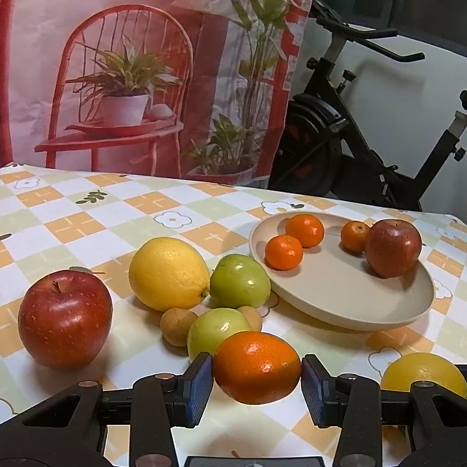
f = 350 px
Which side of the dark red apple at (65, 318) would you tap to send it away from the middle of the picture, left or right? right
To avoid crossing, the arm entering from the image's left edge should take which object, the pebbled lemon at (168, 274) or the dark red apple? the dark red apple
